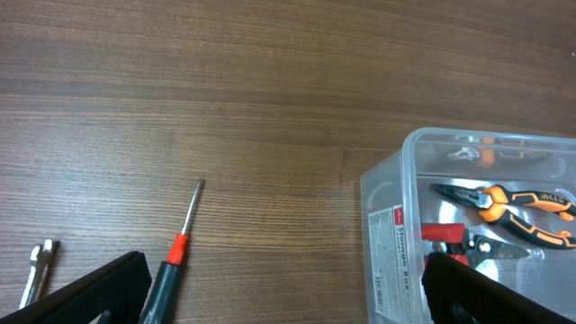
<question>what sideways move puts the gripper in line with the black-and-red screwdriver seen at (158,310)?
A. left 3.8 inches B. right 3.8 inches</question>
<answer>A</answer>
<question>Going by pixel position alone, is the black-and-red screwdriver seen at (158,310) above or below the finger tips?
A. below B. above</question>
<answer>A</answer>
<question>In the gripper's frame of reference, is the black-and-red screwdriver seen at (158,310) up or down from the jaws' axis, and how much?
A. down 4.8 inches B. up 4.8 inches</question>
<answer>A</answer>
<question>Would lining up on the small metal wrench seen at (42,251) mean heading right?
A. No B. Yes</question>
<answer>A</answer>
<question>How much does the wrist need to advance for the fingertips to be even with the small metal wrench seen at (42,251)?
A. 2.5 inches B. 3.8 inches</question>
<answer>B</answer>
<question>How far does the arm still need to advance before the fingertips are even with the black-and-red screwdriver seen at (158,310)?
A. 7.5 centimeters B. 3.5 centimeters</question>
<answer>A</answer>
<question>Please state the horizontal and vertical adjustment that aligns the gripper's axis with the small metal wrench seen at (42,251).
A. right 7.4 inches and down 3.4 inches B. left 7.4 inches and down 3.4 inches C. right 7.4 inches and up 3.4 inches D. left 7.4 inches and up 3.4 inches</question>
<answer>B</answer>
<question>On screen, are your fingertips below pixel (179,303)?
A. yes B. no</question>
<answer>B</answer>
